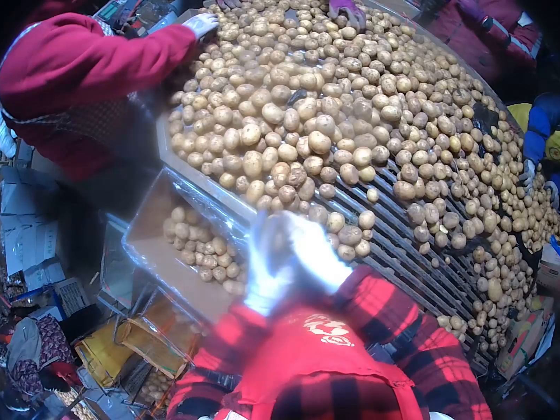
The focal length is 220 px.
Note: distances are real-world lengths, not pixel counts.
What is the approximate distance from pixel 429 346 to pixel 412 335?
0.04 metres

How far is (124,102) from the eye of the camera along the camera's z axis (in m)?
0.45

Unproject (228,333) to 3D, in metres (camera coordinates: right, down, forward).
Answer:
(-0.089, 0.205, 0.313)

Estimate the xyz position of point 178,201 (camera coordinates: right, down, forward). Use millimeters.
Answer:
(-347, -37, 679)

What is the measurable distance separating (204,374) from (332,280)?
0.941 ft

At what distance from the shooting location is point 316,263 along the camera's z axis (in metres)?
0.31

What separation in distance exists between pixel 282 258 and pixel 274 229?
47 mm

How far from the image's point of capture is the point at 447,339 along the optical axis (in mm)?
206

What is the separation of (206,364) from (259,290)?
0.579ft

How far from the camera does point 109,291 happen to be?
0.61 metres

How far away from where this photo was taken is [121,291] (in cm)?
67.1

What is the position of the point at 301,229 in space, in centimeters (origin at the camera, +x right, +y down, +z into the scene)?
(3.4, 3.0, 33.8)

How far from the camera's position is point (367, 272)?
1.019 feet

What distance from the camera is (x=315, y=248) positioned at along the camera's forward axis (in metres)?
0.32

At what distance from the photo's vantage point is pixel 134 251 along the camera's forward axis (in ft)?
1.61

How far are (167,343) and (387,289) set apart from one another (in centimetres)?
73.8

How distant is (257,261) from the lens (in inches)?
13.47

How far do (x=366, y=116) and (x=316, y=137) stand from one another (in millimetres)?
158

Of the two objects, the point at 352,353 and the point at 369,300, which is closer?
the point at 352,353
